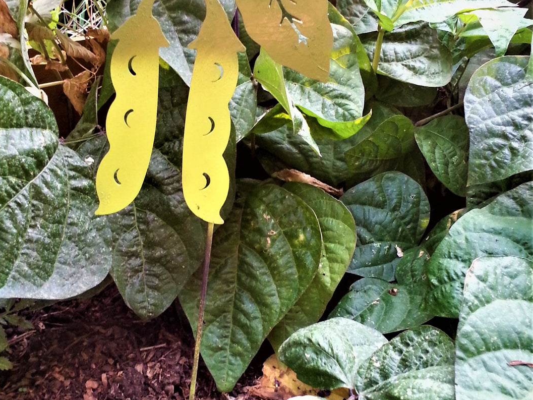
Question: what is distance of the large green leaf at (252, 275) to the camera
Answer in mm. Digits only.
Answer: 469

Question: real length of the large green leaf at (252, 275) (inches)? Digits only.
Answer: 6.0

